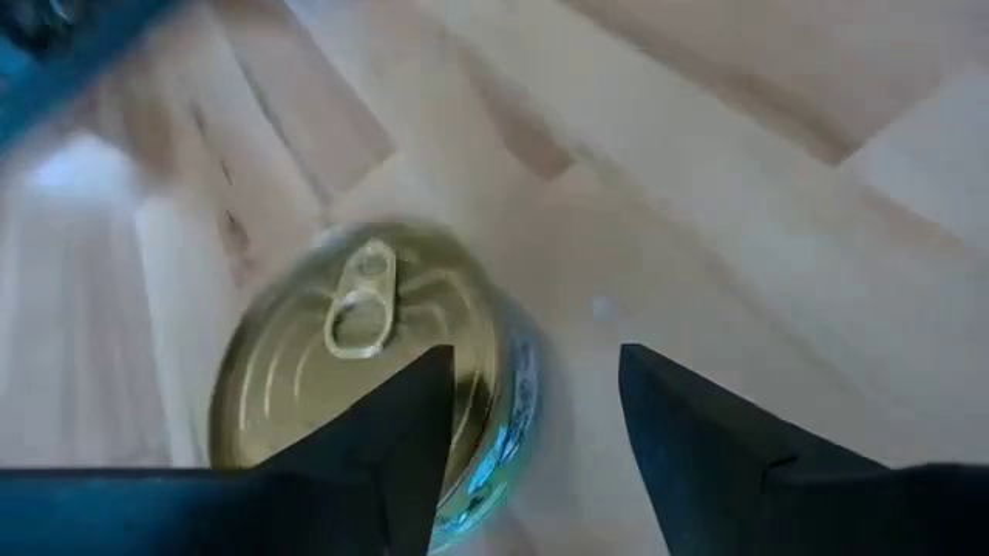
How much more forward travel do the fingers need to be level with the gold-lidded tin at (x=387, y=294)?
2.4 cm

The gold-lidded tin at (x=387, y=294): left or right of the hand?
Left

